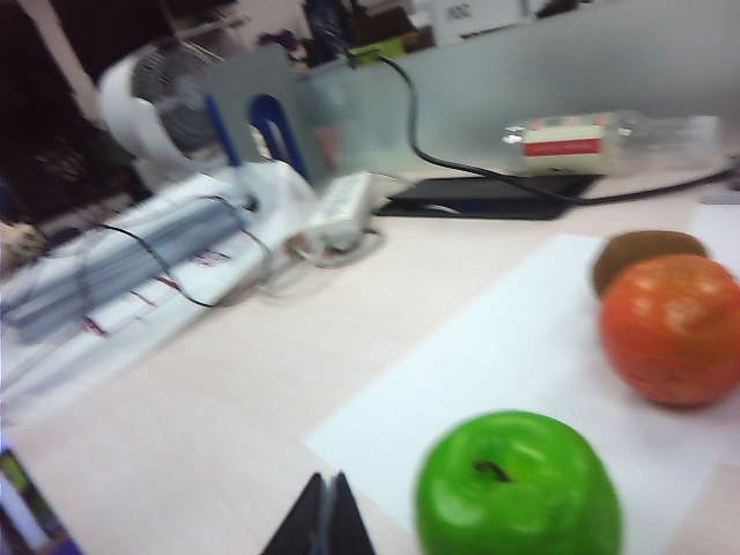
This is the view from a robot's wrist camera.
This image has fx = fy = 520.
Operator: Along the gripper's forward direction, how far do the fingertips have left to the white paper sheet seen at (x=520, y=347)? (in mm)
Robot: 224mm
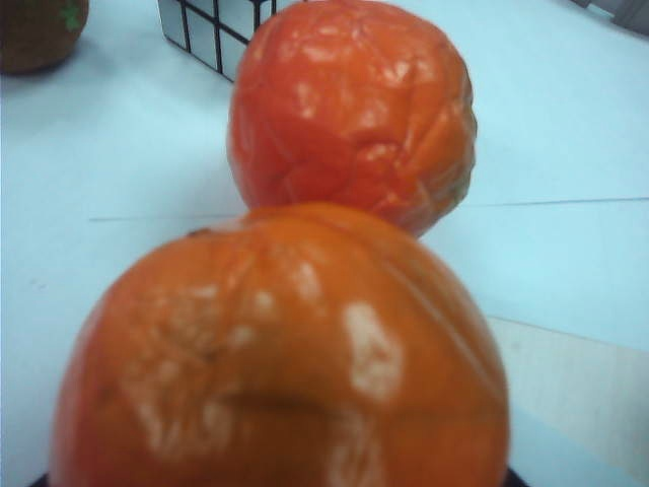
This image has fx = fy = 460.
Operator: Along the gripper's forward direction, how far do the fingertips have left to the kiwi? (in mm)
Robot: 121mm
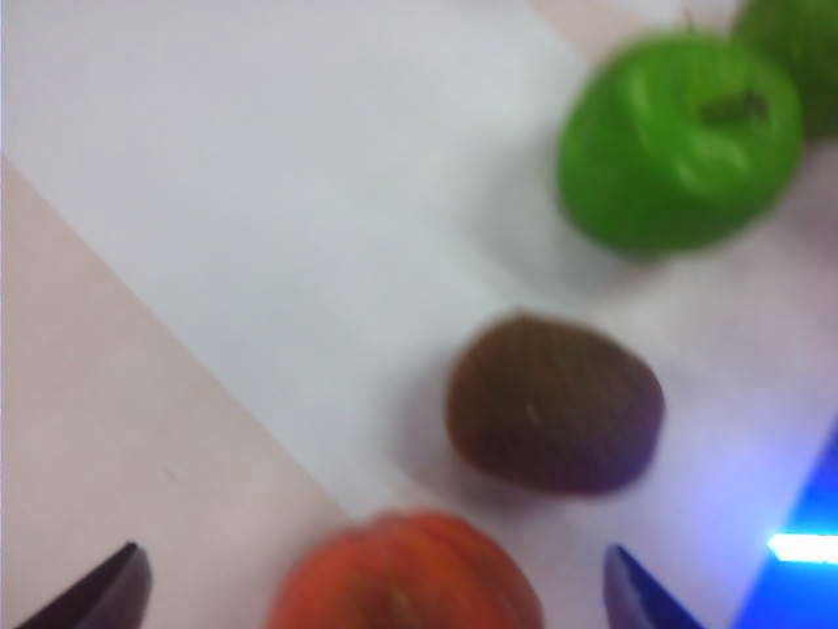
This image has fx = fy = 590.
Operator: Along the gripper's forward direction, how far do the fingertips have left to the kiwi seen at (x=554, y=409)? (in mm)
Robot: 77mm
